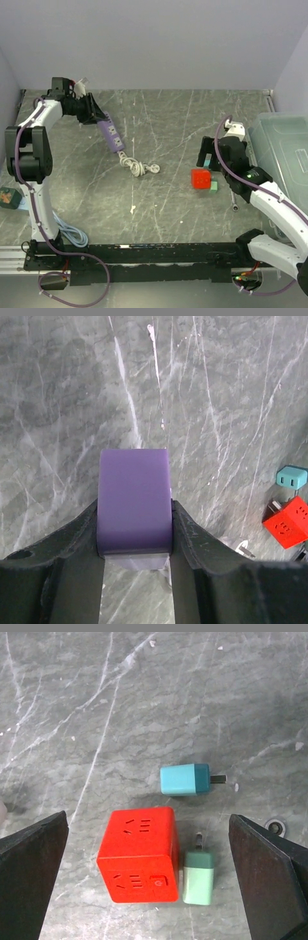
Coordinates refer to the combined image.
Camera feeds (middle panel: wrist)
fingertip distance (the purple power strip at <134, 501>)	0.03 m
